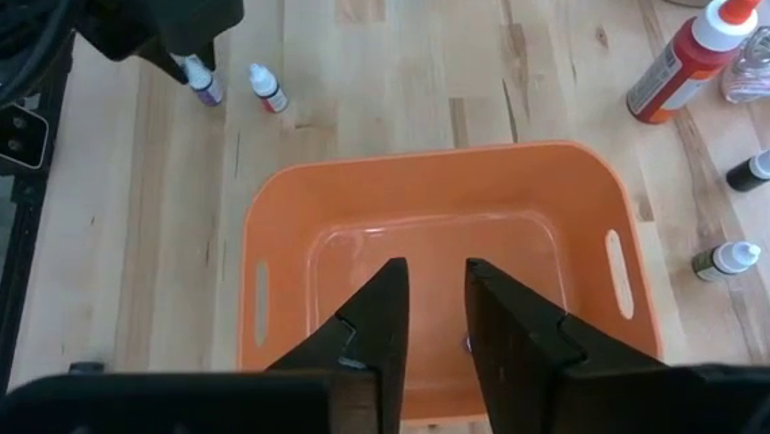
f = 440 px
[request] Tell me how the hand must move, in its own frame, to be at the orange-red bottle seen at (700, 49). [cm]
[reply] Right: 16.2 centimetres, up: 5.3 centimetres and forward: 17.5 centimetres.
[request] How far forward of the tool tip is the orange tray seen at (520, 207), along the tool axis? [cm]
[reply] 18.6 centimetres.
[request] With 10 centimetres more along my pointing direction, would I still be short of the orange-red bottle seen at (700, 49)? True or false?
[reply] True.
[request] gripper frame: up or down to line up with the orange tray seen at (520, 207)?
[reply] Down.
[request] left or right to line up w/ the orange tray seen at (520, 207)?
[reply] Right.
